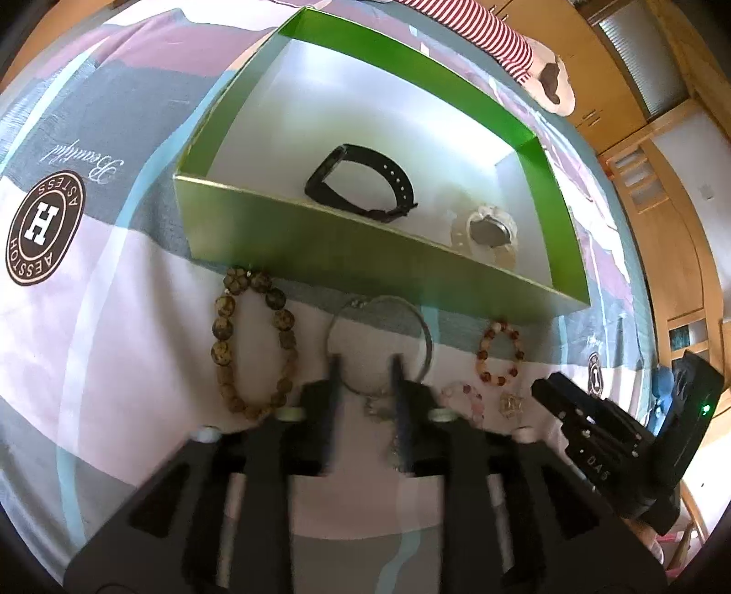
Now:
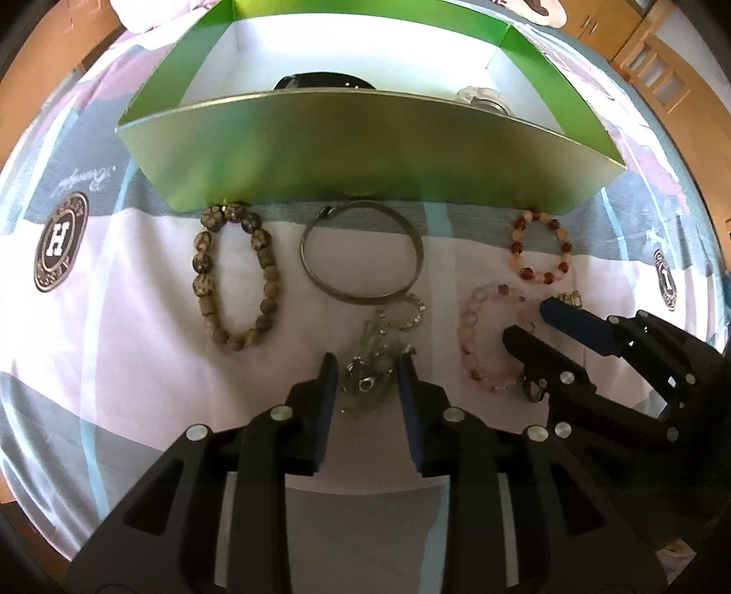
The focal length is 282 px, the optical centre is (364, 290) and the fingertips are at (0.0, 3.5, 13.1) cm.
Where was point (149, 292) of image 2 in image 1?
[156, 342]
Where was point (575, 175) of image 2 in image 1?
[544, 304]
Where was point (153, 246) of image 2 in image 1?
[164, 289]
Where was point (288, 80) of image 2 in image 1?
[339, 153]
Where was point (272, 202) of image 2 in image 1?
[296, 280]
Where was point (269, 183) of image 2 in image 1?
[297, 261]
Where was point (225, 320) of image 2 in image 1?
[241, 390]
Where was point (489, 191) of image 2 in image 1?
[471, 303]
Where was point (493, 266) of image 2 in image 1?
[462, 368]
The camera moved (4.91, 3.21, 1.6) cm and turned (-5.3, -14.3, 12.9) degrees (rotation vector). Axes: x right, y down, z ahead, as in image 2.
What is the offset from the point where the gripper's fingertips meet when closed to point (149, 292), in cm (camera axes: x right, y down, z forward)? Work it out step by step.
Match in image 1: (156, 342)
Lens distortion: too large to triangulate
Depth by eye ~ 11.8 cm
Right of the camera ~ -11.5 cm
Down from the camera ~ 0.1 cm
From the fingertips = (right, down, depth) - fingertips = (-11.5, 0.1, 11.8) - (0.0, 3.5, 13.1) = (-11.5, -3.4, -1.3) cm
Between the fingers? no
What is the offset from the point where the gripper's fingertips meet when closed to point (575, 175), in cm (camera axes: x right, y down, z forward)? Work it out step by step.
Match in image 1: (544, 304)
Lens distortion: too large to triangulate
Depth by eye ~ 12.4 cm
Right of the camera ~ 12.7 cm
Down from the camera ~ -7.0 cm
From the fingertips = (right, down, depth) - fingertips = (12.7, -7.0, 12.4) - (0.0, 3.5, 13.1) = (12.7, -10.5, -0.7) cm
Between the fingers? no
